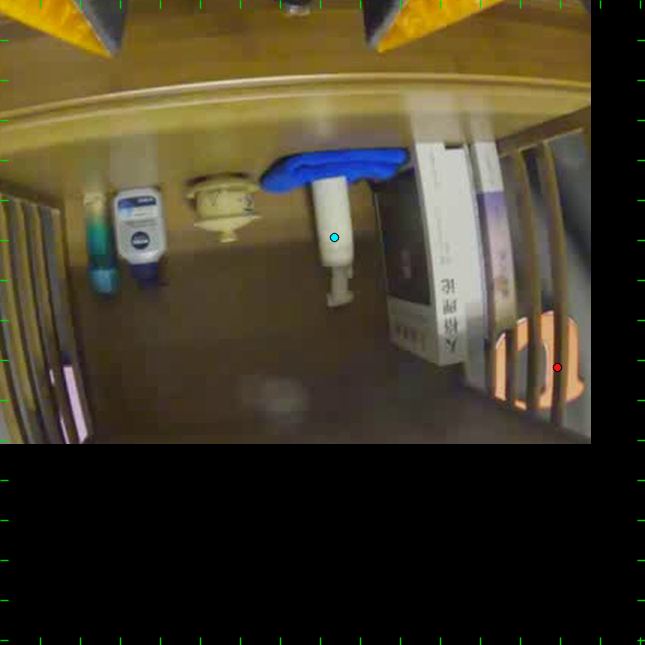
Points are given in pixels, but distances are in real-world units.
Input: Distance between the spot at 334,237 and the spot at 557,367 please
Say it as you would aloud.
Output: Thirty-two centimetres.
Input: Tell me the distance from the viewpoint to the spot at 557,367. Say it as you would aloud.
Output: Forty-three centimetres.
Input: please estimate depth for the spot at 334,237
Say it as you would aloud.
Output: Sixty centimetres.
